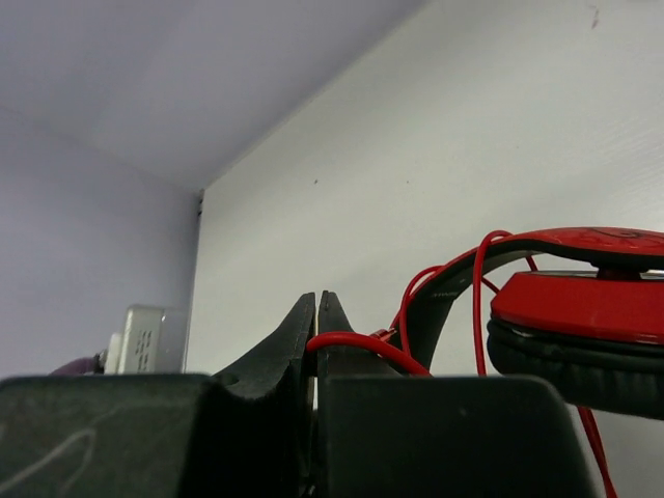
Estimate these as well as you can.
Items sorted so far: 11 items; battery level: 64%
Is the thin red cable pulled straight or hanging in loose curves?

The red cable is in loose curves.

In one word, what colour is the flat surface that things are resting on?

White

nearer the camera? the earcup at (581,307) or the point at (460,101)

Going with the earcup at (581,307).

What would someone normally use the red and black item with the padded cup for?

Listening to audio

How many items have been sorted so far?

So far, 11 items have been sorted.

